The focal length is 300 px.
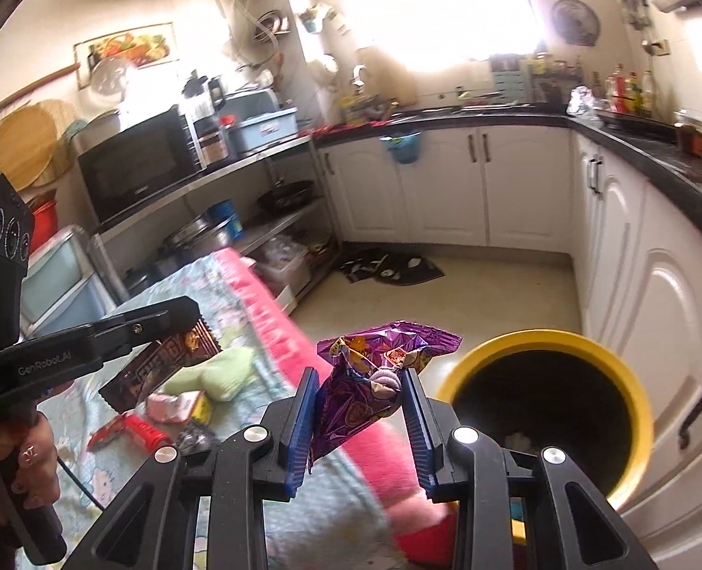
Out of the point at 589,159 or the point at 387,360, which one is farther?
the point at 589,159

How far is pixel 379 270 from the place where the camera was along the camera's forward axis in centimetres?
157.9

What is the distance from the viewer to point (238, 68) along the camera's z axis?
4.545 feet

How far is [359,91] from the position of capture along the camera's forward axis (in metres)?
1.428

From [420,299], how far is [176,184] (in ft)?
3.628

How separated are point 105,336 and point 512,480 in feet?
0.493

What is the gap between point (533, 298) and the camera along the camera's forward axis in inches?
43.93

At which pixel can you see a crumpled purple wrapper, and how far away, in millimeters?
(373, 373), 112 millimeters

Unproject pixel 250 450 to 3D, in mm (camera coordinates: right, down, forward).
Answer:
(-27, 43, 68)

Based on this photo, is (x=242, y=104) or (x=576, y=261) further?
(x=242, y=104)

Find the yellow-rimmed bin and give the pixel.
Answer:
(629,373)

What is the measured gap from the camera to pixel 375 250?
5.748 feet

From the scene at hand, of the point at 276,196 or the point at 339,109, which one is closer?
the point at 276,196

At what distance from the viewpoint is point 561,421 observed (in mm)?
344

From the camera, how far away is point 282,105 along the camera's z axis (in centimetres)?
151.8

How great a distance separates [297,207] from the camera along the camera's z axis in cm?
152.1

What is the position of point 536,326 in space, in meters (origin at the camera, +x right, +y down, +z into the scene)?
(0.706, 0.148, 0.987)

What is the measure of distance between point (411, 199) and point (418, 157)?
0.226m

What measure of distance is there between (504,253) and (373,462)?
1.368 meters
